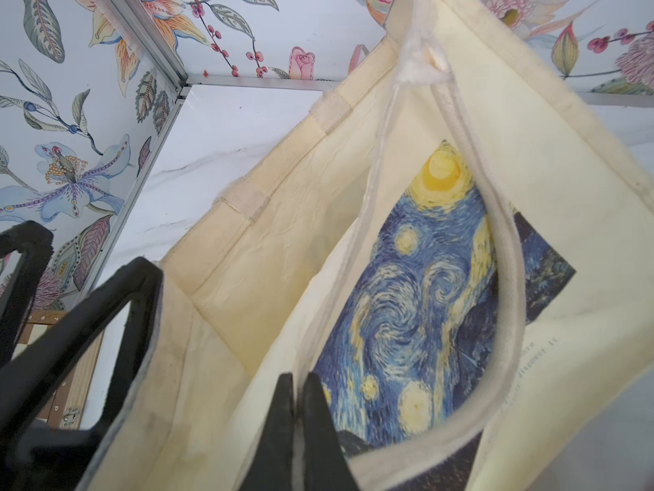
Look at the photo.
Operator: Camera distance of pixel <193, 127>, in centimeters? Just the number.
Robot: 46.4
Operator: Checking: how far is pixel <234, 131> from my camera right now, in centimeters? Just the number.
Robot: 44.5
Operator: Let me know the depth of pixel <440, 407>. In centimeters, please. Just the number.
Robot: 19.0
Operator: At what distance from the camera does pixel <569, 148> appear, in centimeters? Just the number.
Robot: 18.6
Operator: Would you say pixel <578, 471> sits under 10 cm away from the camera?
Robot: No.
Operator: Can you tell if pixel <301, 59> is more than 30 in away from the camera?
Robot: No.
